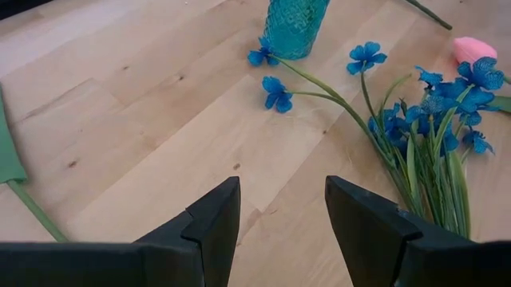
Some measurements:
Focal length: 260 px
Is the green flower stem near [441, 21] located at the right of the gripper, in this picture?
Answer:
Yes
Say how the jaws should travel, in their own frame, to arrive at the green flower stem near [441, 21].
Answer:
Right: 9.3 inches, up: 3.8 inches, forward: 11.3 inches
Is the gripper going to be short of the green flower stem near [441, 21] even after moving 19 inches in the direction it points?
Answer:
No
